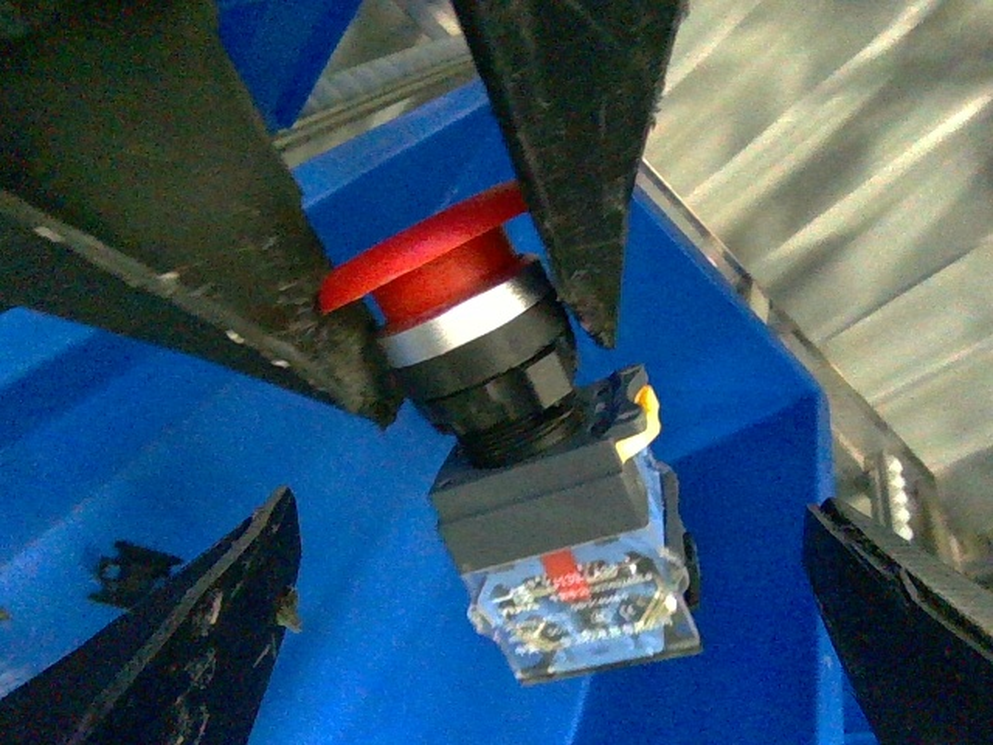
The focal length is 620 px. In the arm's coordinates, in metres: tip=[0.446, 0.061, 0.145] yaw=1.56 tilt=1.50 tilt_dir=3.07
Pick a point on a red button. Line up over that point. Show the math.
Red button: at (528, 464)
Going straight down, the gripper lands at: (545, 518)
Error right in the picture ≈ -0.012 m
Error up in the picture ≈ -0.002 m
Picture right, in the arm's axes = (cos(yaw), sin(yaw)) = (cos(1.56), sin(1.56)) = (0.011, 1.000)
Picture up, in the arm's axes = (-sin(yaw), cos(yaw)) = (-1.000, 0.011)
Move = error right × picture right + error up × picture up = -0.012 × (0.011, 1.000) + (-0.002) × (-1.000, 0.011) = (0.002, -0.012) m
New position = tip + move = (0.446, 0.061) + (0.002, -0.012) = (0.448, 0.049) m
Distance to move = √(0.002² + (-0.012)²) = 0.012 m
Lined up before moving (within 0.02 m)? 0.012 < 0.02, so yes
